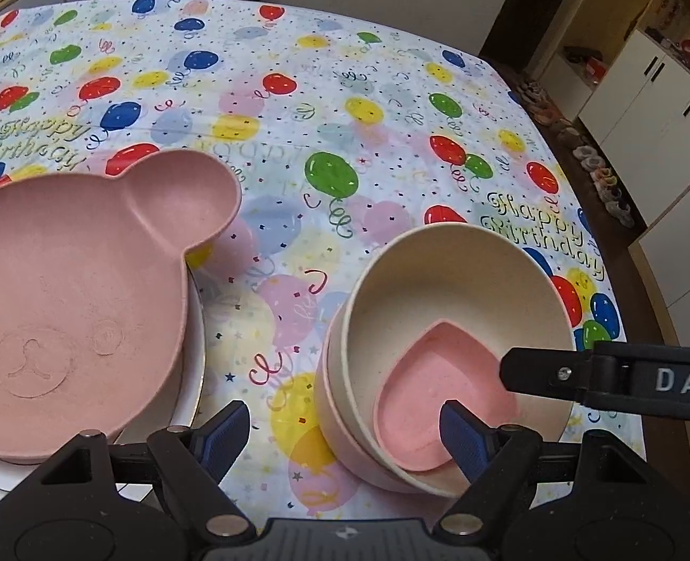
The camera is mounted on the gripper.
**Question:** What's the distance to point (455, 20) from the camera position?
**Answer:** About 110.2 cm

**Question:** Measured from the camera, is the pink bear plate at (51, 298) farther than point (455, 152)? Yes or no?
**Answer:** No

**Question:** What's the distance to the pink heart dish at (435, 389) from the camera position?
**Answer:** About 16.8 cm

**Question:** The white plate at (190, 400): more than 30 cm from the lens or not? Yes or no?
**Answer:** No

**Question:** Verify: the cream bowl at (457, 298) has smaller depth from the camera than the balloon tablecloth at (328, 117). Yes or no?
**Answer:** Yes

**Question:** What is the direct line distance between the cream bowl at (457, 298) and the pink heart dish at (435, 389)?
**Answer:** About 4.1 cm

